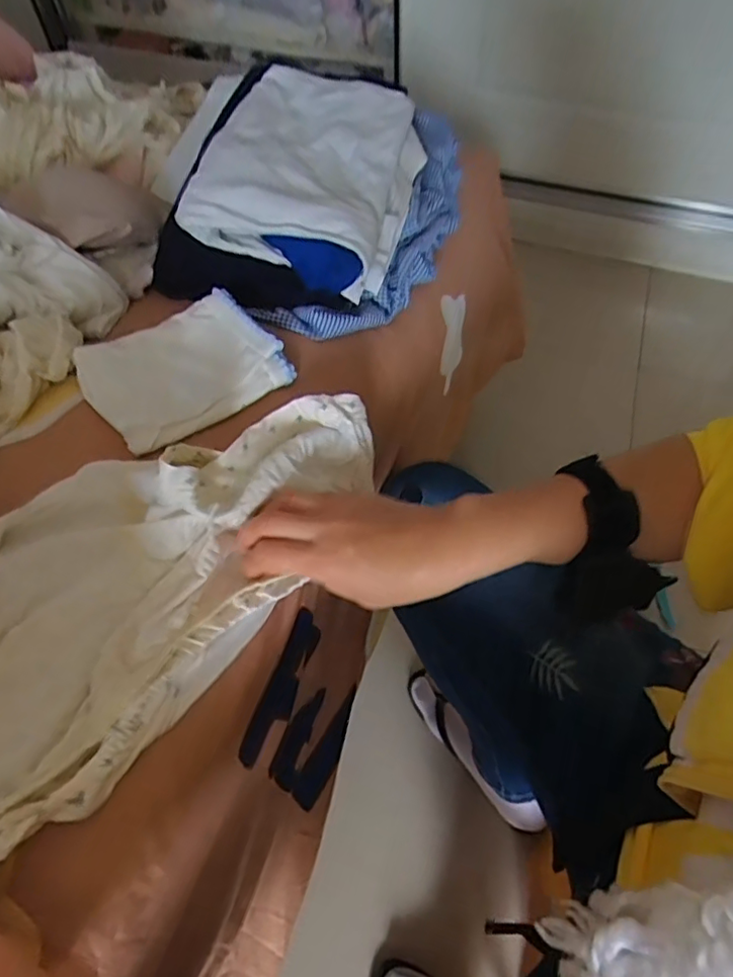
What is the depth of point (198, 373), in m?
0.46
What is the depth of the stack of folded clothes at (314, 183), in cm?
55.0
